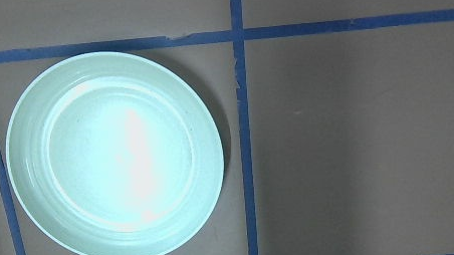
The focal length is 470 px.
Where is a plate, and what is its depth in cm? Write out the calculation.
Location: (114, 154)
Edges: (6, 157), (223, 157)
Size in pixels = 223 - 6 = 217 px
Physical size ≈ 19.8 cm
Depth = focal length * physical size / size in pixels = 470 * 19.8 / 217 = 42.9 cm
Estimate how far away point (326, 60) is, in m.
0.42
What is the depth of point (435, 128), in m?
0.44
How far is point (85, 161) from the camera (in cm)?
44.5
